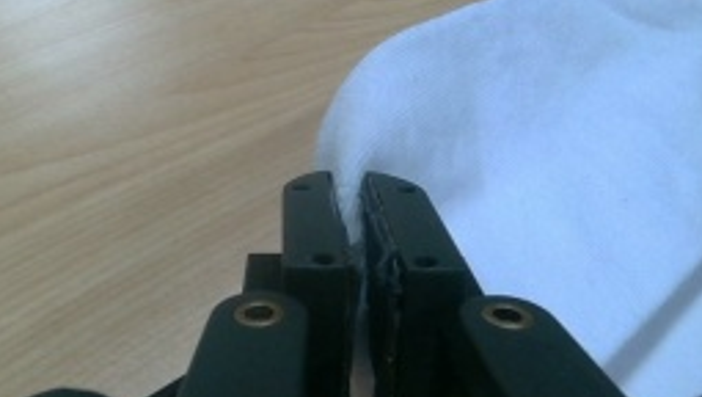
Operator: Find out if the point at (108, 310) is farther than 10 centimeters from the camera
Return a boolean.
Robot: true
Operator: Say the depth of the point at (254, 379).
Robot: 6.3 centimeters
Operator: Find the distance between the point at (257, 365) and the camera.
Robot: 6.5 centimeters
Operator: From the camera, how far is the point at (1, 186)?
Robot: 18.0 centimeters
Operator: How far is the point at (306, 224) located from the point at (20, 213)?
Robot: 12.4 centimeters
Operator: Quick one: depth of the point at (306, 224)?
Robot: 9.3 centimeters
